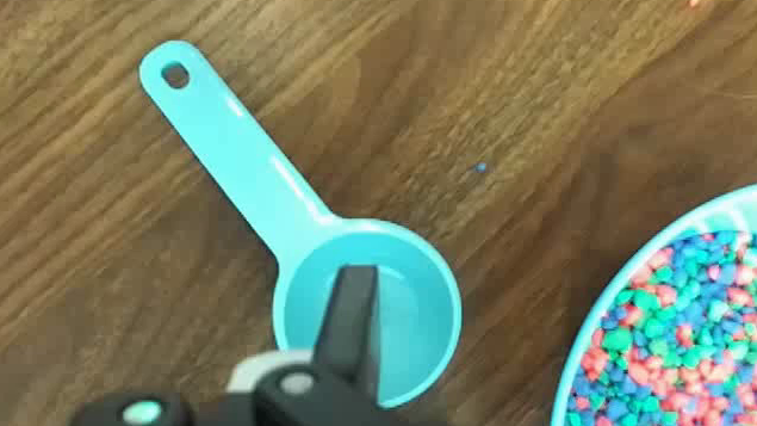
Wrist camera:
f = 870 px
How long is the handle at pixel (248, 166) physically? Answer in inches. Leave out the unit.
3.4
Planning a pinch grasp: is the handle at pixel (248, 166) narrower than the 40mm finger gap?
Yes
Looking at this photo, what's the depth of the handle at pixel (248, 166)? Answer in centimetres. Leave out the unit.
30.3
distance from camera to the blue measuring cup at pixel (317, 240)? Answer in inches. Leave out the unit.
11.9
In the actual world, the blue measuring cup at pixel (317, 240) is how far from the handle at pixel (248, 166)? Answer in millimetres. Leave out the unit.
35
